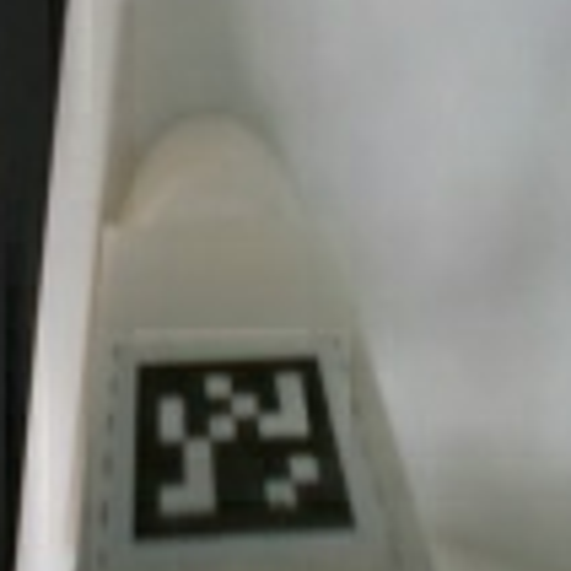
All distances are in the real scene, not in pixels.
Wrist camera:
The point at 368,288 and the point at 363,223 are 0.7 centimeters apart.
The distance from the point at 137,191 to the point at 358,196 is 3.8 centimeters.
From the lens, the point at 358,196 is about 15.0 centimeters away.
